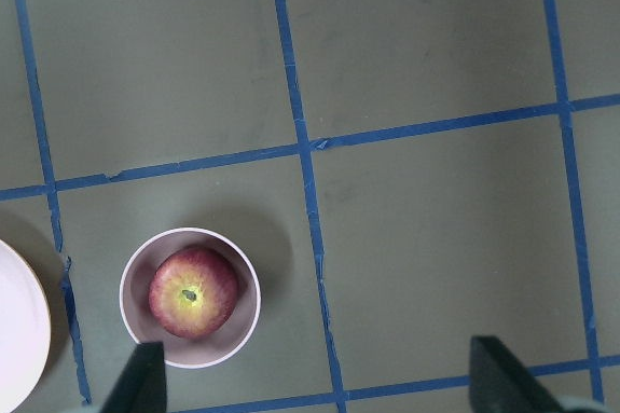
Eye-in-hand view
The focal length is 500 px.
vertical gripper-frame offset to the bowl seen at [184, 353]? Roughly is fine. 13 cm down
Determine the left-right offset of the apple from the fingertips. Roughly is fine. 8 cm to the left
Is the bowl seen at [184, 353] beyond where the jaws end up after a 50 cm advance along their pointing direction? nope
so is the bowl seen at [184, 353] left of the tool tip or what yep
